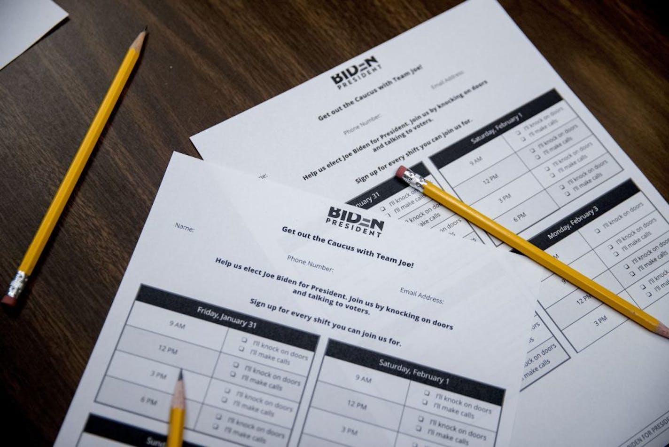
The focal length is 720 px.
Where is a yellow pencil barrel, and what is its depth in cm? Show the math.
Pixel: (541, 258)
Endpoints: (424, 186), (656, 326)
Apparent size = sqrt((656 - 424)^2 + (326 - 186)^2) = 271 px
Real size ≈ 15.7 cm
Distance from the camera = focal length * real size / apparent size = 720 * 15.7 / 271 = 41.7 cm
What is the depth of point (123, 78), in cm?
43.1
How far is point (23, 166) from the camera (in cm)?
42.0
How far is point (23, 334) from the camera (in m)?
0.399
